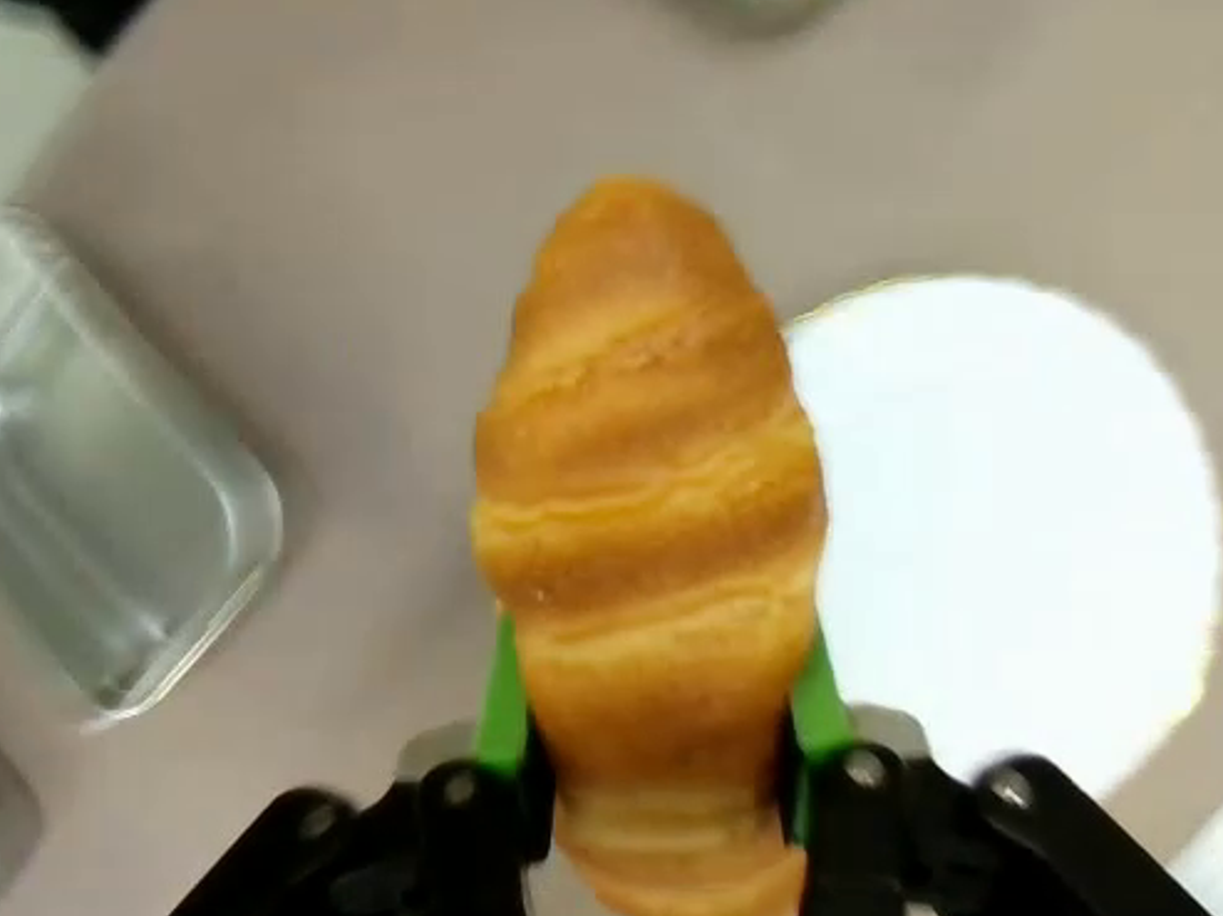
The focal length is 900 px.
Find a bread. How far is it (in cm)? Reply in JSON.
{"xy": [651, 470], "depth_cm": 11.4}
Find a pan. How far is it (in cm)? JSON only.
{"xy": [60, 475], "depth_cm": 34.3}
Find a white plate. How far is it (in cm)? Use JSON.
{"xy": [1028, 525], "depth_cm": 31.8}
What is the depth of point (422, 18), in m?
0.327
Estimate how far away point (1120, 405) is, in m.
0.309
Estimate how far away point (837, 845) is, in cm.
9.1
